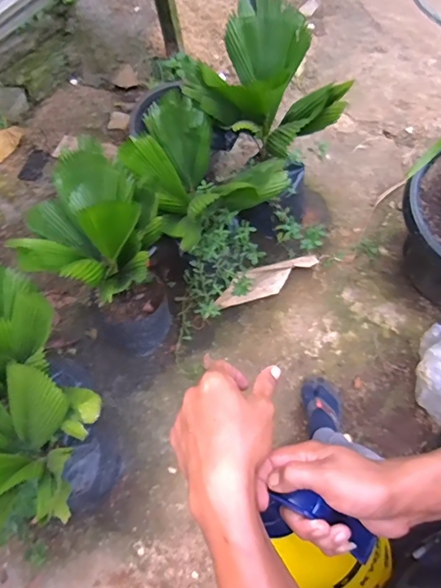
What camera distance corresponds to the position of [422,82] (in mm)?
1887

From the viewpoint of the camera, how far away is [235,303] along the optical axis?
57.27 inches

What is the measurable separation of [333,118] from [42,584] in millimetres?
1408

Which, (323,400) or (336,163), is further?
(336,163)

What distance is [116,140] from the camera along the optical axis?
1.932 m

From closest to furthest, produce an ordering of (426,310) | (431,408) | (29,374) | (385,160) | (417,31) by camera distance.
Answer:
(29,374) → (431,408) → (426,310) → (385,160) → (417,31)

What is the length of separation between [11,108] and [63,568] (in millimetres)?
1709

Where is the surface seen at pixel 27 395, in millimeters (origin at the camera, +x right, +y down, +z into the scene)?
(-375, 199, 884)

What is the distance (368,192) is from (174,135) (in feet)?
2.630

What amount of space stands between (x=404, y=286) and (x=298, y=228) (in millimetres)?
397

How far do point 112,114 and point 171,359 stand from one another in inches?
43.84

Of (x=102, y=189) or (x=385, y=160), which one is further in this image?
(x=385, y=160)

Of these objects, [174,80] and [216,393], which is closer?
[216,393]

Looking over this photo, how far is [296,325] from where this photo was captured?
4.751 ft

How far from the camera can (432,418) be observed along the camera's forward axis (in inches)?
50.58

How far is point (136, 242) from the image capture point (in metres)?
1.033

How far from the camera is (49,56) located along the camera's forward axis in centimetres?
192.8

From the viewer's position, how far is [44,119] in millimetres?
1941

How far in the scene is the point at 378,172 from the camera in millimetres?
1695

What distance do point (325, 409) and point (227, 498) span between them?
1025 millimetres

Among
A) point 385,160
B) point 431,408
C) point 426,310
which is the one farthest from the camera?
point 385,160

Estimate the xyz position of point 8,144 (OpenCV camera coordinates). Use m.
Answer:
(-0.854, -0.603, 1.869)

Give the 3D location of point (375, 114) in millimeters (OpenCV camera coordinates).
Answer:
(627, -719, 1828)
